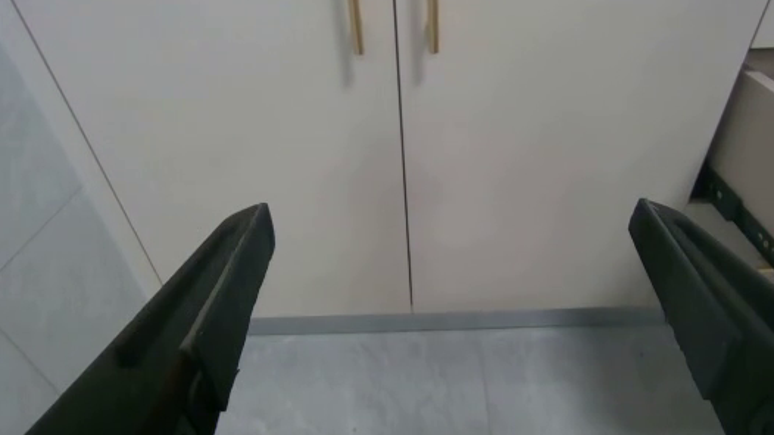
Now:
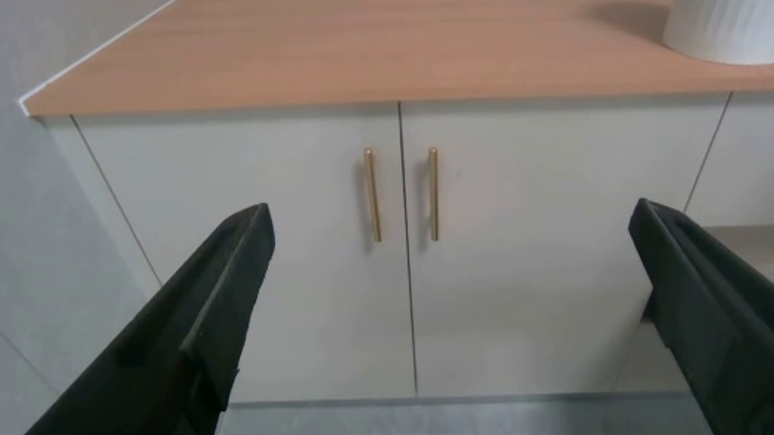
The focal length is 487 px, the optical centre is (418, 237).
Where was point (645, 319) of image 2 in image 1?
[691, 197]
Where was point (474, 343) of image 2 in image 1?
[482, 231]
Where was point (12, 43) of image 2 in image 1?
out of view
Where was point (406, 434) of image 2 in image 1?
[401, 362]
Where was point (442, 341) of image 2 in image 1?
[442, 228]
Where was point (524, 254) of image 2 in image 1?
[546, 90]
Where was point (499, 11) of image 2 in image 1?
out of view
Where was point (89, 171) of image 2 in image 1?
out of view
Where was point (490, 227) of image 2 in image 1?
[504, 41]
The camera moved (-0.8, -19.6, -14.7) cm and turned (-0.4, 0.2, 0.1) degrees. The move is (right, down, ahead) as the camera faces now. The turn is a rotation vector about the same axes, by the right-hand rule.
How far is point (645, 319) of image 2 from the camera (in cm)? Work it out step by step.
In image 1: (691, 197)
Lens distortion: small
Corrected for the turn = (691, 197) rotated by (0.4, -0.2, -0.1) degrees = (689, 193)
Shift in y = 193 - 319 = -126 px
Pixels from centre = 193 - 237 = -44 px
Depth = (focal length * move down - pixels from centre * move ahead) / shift = (487 * (-19.6) - (-44) * (-14.7)) / (-126) = (-9545.2 - 646.8) / (-126) = -10192 / (-126) = 80.9 cm
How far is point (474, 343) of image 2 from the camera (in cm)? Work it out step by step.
In image 1: (482, 231)
Lens distortion: small
Corrected for the turn = (482, 231) rotated by (0.4, -0.2, -0.1) degrees = (480, 227)
Shift in y = 227 - 343 = -116 px
Pixels from centre = 227 - 237 = -10 px
Depth = (focal length * move down - pixels from centre * move ahead) / shift = (487 * (-19.6) - (-10) * (-14.7)) / (-116) = (-9545.2 - 147) / (-116) = -9692.2 / (-116) = 83.6 cm
